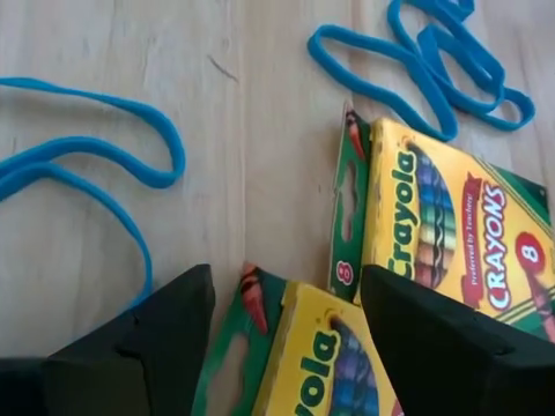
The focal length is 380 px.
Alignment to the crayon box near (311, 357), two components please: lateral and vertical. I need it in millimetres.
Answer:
right by 6 mm, then down by 18 mm
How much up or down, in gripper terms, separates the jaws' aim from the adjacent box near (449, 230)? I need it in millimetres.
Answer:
up by 2 mm
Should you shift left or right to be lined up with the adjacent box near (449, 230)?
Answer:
right
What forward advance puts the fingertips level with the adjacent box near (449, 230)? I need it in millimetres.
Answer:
30 mm
